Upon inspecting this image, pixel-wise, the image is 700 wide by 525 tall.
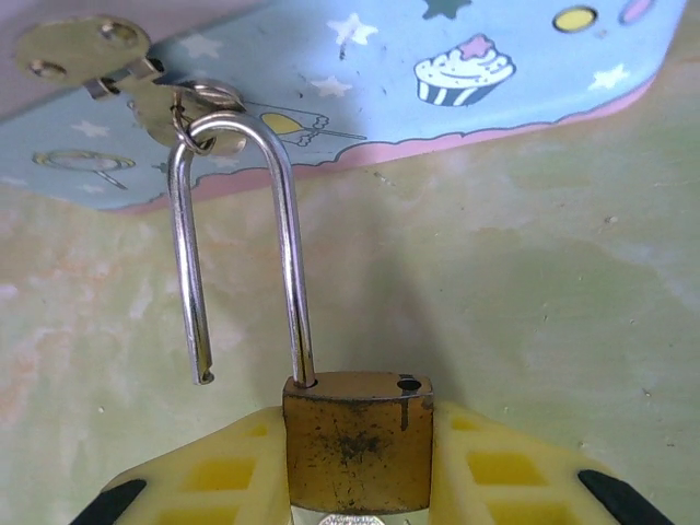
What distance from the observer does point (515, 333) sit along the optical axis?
0.091 m

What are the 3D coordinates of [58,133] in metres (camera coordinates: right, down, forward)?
(-0.062, -0.027, 0.089)

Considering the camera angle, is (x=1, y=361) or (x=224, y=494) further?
(x=1, y=361)

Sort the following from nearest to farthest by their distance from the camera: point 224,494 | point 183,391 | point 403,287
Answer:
point 224,494
point 403,287
point 183,391

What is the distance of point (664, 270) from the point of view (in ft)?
0.266

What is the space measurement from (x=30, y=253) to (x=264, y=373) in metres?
0.127

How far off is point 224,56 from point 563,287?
7.8 centimetres

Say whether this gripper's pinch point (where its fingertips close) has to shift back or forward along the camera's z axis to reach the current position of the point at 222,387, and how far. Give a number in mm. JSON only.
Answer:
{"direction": "forward", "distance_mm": 29}

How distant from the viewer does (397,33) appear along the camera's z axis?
0.066 metres

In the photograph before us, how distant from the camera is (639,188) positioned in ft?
0.278

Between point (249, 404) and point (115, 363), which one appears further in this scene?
point (115, 363)

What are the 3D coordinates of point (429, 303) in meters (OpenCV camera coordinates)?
(0.018, 0.009, 0.100)

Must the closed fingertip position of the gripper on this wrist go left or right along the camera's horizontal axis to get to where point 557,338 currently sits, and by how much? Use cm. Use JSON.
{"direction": "right", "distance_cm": 4.0}

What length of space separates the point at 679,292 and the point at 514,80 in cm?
5.1

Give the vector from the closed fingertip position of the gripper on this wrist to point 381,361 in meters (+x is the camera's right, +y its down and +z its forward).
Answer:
(0.005, -0.013, 0.010)

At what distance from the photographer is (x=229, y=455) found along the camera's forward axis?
0.072 meters

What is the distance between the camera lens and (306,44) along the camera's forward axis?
67 millimetres

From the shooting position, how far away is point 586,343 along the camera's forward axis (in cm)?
8.5

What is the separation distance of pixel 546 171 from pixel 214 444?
8.7 centimetres

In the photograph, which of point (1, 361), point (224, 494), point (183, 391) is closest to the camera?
point (224, 494)

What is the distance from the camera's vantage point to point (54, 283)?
6.44 inches

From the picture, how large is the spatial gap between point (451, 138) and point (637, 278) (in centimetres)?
4.9

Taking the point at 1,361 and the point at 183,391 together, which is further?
the point at 1,361

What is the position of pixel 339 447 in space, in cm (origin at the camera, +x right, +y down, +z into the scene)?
(-0.2, 3.4, 7.8)

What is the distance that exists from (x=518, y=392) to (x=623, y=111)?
63 mm

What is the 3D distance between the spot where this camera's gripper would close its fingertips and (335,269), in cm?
4.0

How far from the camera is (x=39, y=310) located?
0.541ft
